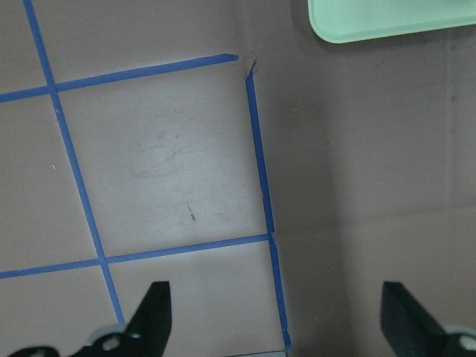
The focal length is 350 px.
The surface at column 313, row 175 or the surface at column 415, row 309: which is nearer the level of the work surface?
surface at column 313, row 175

